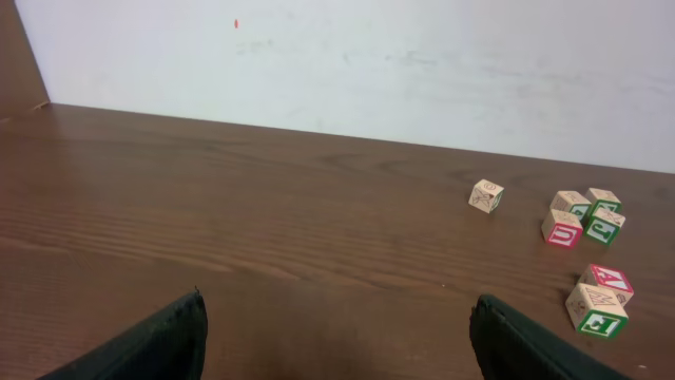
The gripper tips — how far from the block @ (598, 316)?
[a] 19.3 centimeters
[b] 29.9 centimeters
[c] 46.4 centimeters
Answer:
[b]
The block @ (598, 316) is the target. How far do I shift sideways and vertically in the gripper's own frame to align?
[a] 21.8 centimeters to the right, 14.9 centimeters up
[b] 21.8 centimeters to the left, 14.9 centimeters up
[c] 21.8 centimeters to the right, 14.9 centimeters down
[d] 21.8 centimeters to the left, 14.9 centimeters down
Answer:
[c]
